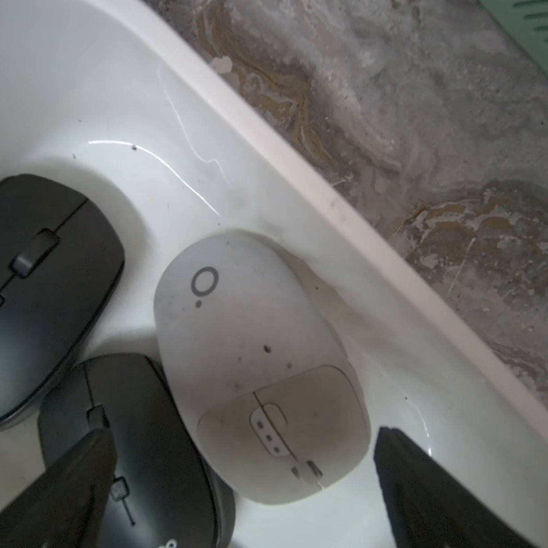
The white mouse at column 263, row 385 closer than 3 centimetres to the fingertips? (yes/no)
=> yes
